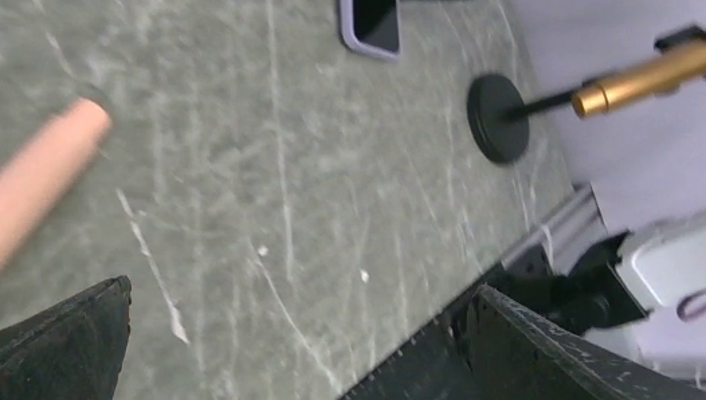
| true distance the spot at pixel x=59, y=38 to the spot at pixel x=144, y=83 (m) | 0.058 |
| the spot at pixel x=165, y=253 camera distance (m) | 0.374 |
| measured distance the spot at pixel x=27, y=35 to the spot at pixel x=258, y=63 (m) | 0.169 |
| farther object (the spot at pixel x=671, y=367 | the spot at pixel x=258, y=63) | spot at pixel x=671, y=367 |
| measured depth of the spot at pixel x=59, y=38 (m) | 0.351 |
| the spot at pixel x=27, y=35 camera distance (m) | 0.337 |
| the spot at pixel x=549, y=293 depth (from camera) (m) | 0.580 |
